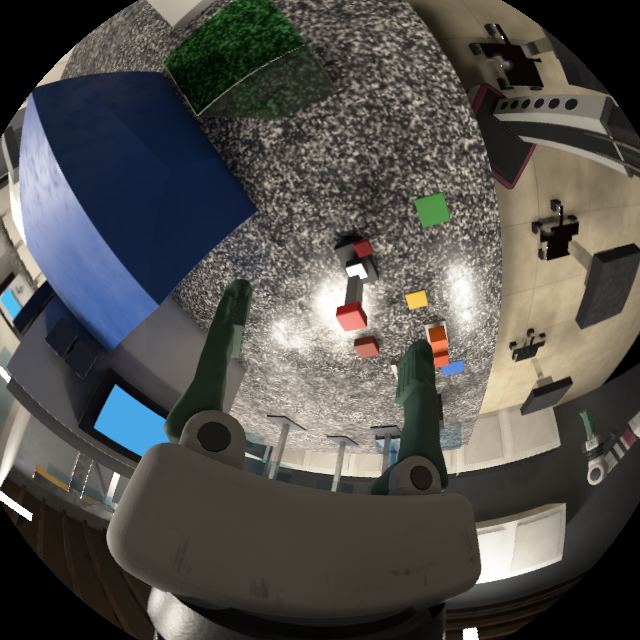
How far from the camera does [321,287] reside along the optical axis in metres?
0.531

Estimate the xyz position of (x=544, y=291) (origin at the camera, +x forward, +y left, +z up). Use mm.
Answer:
(1157, -1869, 237)

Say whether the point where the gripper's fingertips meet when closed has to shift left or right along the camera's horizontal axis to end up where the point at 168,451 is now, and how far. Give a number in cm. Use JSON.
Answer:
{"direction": "left", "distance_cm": 3.7}

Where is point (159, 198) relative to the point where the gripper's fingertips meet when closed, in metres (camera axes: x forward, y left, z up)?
(0.076, 0.223, 0.169)

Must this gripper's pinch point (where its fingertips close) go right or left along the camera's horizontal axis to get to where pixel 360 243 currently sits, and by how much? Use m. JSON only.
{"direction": "right", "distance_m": 0.058}

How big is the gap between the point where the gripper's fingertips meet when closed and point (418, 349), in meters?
0.055

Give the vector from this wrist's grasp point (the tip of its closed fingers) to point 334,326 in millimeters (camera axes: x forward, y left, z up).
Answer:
(486, -34, -13)

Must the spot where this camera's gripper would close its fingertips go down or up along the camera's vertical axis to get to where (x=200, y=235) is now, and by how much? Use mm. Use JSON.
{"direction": "up", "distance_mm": 128}

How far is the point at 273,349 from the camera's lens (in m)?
0.765

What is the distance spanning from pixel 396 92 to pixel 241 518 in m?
0.456

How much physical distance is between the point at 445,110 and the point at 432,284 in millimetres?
370

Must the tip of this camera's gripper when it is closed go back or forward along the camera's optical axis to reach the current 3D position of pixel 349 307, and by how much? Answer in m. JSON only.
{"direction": "forward", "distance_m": 0.188}

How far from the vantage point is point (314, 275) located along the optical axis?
0.509 m

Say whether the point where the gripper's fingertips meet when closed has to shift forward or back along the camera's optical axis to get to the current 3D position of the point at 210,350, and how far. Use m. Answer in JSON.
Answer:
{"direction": "back", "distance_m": 0.058}

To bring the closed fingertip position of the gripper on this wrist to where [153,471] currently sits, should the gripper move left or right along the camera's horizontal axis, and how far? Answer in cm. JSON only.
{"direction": "left", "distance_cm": 3.8}

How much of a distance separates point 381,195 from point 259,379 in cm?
89.1

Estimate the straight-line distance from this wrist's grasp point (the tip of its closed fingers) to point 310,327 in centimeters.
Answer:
50.9

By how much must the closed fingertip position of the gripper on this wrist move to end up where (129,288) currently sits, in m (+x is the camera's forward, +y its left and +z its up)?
(0.059, 0.235, 0.043)

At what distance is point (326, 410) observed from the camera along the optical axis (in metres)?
1.097

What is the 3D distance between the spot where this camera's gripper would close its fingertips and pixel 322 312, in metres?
0.456
